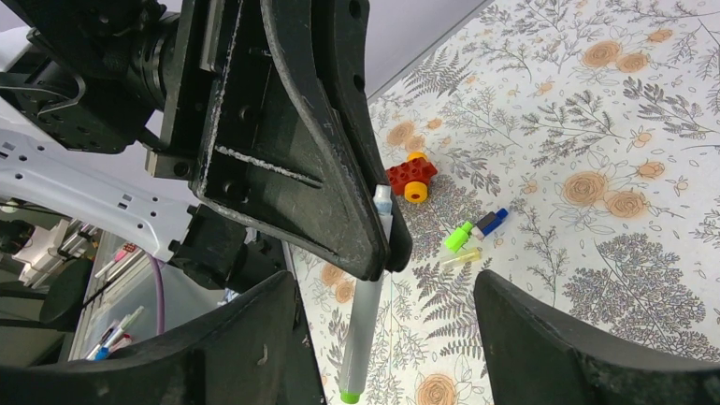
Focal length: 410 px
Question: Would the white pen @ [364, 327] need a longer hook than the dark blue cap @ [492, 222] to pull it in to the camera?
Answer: no

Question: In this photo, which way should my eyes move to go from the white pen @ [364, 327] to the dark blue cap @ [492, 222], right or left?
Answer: right

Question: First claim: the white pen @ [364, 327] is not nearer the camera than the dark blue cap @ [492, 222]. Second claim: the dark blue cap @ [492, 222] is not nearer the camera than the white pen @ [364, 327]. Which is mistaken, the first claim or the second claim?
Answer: the first claim

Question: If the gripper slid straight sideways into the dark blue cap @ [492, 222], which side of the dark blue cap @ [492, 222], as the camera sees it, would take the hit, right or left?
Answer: left

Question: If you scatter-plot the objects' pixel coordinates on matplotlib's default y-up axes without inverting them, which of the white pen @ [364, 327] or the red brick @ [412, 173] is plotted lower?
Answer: the red brick

